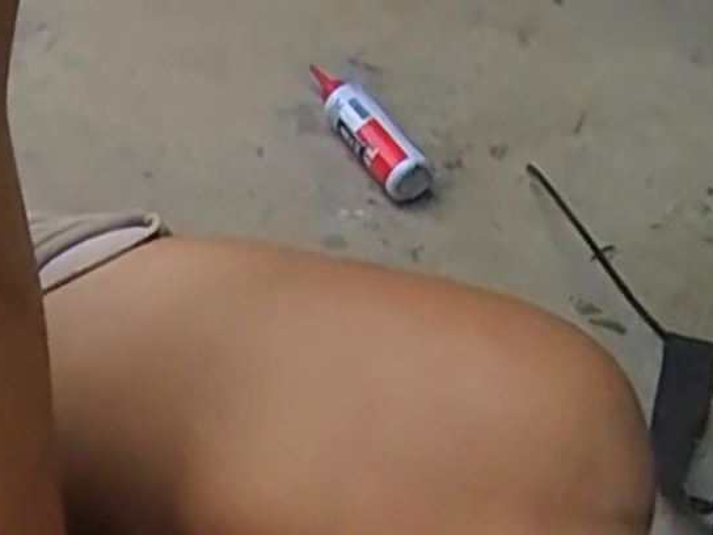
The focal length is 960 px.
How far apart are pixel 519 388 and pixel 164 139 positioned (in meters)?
0.591

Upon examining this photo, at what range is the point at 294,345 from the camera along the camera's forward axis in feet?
1.251

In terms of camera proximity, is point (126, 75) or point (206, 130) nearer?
point (206, 130)

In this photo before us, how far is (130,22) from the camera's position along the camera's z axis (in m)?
0.983

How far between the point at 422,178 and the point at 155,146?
239mm

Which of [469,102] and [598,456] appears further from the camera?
[469,102]

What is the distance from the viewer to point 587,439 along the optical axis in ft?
1.065

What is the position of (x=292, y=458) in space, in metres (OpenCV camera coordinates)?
(-0.023, 0.068, 0.344)

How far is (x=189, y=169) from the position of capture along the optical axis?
815 mm

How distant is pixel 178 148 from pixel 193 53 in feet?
0.549

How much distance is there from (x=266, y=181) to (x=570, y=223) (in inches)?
9.81

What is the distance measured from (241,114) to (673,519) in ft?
1.629

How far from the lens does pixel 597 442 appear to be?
0.326 meters

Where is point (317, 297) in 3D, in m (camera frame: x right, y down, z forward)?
(-0.016, 0.012, 0.389)

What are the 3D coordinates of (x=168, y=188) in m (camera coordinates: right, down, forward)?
(-0.159, -0.067, 0.804)

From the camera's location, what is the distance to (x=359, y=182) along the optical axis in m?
0.803

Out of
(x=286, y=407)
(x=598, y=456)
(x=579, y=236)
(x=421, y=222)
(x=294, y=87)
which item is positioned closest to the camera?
(x=598, y=456)

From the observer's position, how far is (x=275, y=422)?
35.9 centimetres

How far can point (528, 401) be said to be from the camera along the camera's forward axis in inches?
12.80

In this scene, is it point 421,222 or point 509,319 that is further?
point 421,222

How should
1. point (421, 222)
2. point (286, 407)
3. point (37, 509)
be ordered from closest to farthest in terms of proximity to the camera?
point (37, 509), point (286, 407), point (421, 222)

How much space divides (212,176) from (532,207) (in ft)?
0.879

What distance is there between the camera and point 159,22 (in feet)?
3.227
